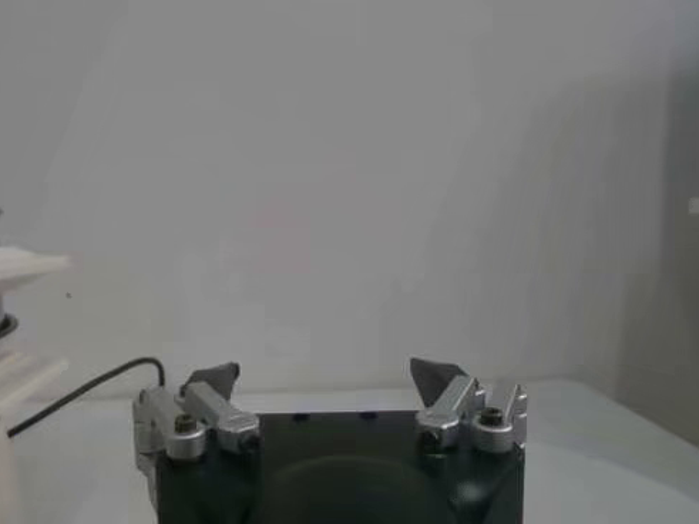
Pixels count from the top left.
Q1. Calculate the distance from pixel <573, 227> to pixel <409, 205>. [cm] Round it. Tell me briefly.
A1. About 21 cm apart.

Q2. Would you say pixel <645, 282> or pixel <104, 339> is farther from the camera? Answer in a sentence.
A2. It would be pixel <645, 282>.

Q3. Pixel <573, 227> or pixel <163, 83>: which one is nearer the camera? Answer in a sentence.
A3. Pixel <163, 83> is closer to the camera.

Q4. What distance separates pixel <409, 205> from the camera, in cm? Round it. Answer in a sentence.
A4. I'd estimate 57 cm.

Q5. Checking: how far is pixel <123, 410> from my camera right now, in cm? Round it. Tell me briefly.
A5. Around 51 cm.

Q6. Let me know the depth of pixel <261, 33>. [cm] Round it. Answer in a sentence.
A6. I'd say 53 cm.

